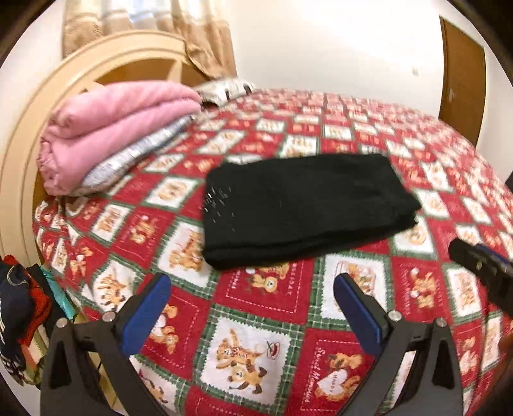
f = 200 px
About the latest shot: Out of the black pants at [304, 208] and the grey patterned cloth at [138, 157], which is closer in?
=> the black pants
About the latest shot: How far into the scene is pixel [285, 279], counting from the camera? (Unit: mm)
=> ~193 mm
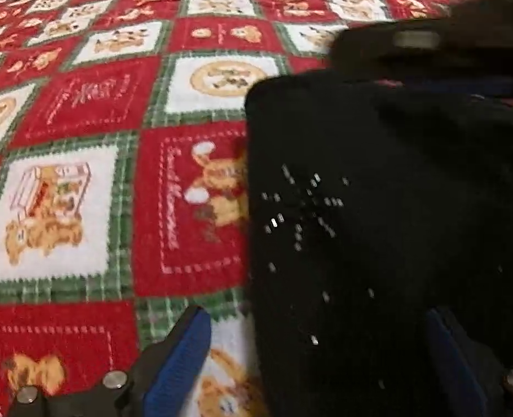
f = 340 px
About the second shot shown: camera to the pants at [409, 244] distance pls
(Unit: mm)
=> ~110 mm
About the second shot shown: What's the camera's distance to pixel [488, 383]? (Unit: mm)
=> ~59 mm
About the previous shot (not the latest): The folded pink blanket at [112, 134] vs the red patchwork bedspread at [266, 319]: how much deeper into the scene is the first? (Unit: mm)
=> ~174 mm
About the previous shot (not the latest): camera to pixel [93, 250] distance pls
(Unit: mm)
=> ~240 mm
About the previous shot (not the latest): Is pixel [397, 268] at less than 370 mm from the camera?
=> yes
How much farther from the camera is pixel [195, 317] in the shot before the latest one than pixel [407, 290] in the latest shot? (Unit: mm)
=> 75 mm
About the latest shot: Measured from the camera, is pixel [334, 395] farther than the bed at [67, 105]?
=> no
